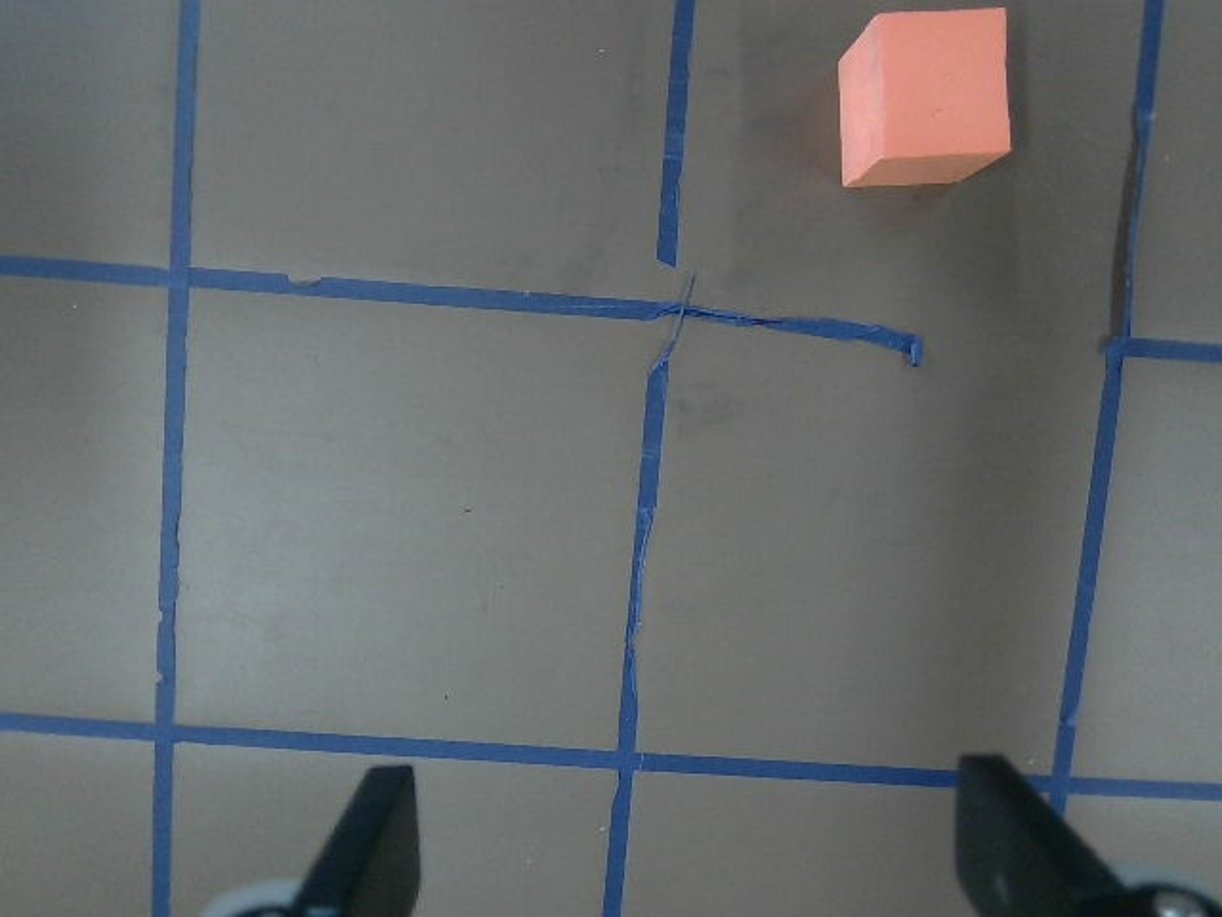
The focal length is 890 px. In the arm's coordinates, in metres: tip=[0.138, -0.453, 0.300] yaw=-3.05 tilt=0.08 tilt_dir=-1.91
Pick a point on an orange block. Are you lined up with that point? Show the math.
Orange block: at (923, 75)
Where the gripper would land: (624, 553)
Offset right in the picture ≈ 0.132 m
Offset up in the picture ≈ 0.218 m
Picture right, in the arm's axes = (cos(yaw), sin(yaw)) = (cos(-3.05), sin(-3.05)) = (-0.996, -0.091)
Picture up, in the arm's axes = (-sin(yaw), cos(yaw)) = (0.091, -0.996)
Move = offset right × picture right + offset up × picture up = 0.132 × (-0.996, -0.091) + 0.218 × (0.091, -0.996) = (-0.112, -0.229) m
Goal = tip + move = (0.138, -0.453) + (-0.112, -0.229) = (0.026, -0.682) m
Length of the move = √((-0.112)² + (-0.229)²) = 0.255 m
Lined up (within 0.02 m)? 0.255 ≥ 0.02, so no
